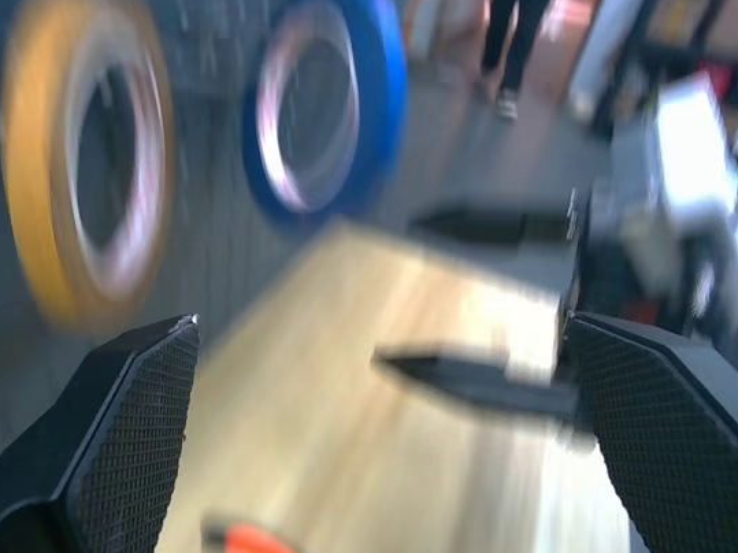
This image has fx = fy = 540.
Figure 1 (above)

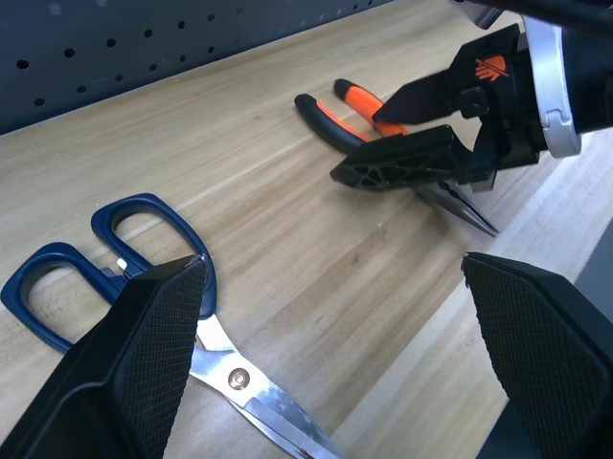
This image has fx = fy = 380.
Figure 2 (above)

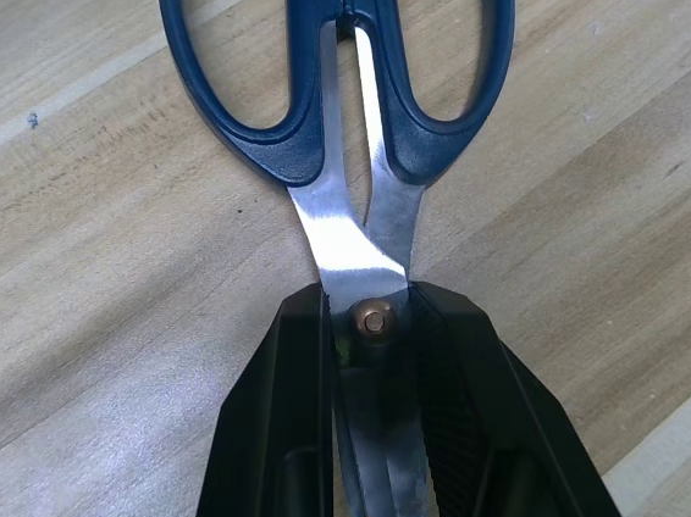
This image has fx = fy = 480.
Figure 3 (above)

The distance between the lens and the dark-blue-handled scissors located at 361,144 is 11.1 cm.
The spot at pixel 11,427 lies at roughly 9.8 cm from the camera.
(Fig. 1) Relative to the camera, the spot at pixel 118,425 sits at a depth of 6.5 cm.
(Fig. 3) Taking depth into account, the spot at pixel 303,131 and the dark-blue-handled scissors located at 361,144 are 1.5 cm apart.
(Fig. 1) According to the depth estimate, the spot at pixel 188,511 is 28.3 cm from the camera.
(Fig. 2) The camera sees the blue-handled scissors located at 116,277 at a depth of 18.0 cm.
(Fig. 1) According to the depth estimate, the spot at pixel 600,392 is 9.5 cm from the camera.
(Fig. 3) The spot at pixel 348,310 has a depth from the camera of 9.8 cm.
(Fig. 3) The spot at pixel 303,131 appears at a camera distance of 10.4 cm.
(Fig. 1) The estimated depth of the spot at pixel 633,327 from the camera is 9.1 cm.
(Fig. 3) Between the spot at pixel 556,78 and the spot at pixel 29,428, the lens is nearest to the spot at pixel 29,428.
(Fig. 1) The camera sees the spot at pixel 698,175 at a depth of 14.5 cm.
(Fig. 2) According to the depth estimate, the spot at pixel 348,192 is 24.4 cm from the camera.
